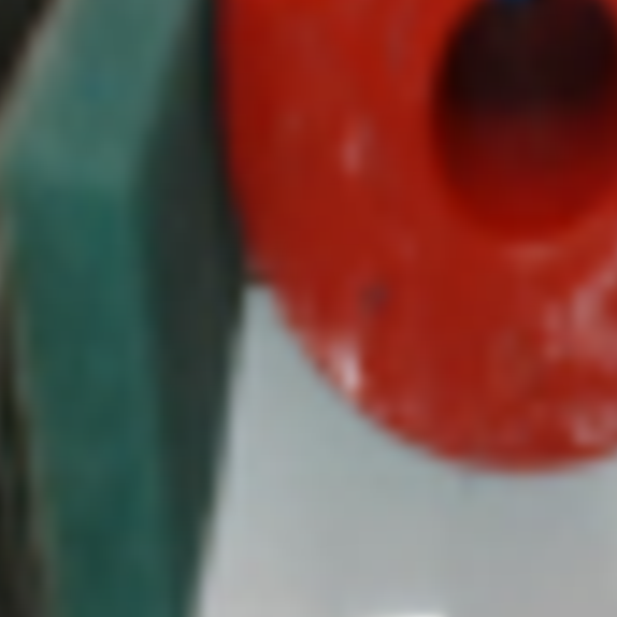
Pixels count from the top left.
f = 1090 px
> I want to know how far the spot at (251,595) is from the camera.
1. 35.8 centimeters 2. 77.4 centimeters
1. 35.8 centimeters
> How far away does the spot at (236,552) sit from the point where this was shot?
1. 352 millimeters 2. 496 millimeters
1. 352 millimeters
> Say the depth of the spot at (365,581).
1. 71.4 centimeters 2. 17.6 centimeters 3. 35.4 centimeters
3. 35.4 centimeters
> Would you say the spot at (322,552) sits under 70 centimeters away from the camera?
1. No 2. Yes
2. Yes
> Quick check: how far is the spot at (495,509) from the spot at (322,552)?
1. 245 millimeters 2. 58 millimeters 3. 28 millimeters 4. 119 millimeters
2. 58 millimeters
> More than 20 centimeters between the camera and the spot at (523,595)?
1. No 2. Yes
2. Yes
